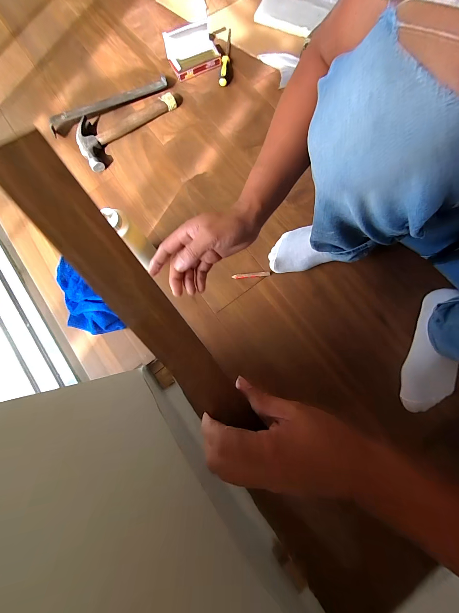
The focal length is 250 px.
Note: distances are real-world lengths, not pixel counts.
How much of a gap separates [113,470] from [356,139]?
74.8 cm

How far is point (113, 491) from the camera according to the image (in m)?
0.577

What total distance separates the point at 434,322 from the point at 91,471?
772 millimetres

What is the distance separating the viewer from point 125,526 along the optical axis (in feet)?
1.727

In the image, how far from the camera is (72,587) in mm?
432

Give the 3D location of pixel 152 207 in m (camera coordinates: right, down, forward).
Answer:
(-0.191, -0.251, 0.609)

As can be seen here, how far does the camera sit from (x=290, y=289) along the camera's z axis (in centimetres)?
58.1

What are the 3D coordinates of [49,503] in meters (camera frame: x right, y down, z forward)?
(-0.365, 0.393, 0.541)

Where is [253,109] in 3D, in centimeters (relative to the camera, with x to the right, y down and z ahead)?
(6.4, -53.2, 63.9)

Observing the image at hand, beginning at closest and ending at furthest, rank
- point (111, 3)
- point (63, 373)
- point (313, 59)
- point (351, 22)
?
point (351, 22), point (313, 59), point (63, 373), point (111, 3)

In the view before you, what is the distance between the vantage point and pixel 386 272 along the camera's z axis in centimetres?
56.1

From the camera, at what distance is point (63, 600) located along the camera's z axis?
0.416 m

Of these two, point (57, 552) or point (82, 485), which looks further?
point (82, 485)

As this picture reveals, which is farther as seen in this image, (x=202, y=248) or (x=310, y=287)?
(x=310, y=287)

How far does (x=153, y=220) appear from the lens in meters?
0.609

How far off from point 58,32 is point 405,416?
132.4 cm

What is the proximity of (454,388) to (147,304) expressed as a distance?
2.070 ft

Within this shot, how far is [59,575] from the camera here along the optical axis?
0.446 metres

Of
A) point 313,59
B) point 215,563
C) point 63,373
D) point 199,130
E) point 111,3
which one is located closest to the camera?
point 313,59

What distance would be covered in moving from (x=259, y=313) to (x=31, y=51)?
0.980 m

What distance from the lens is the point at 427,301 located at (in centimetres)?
54.4

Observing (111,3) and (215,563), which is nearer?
(215,563)

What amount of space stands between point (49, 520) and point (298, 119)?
0.804 meters
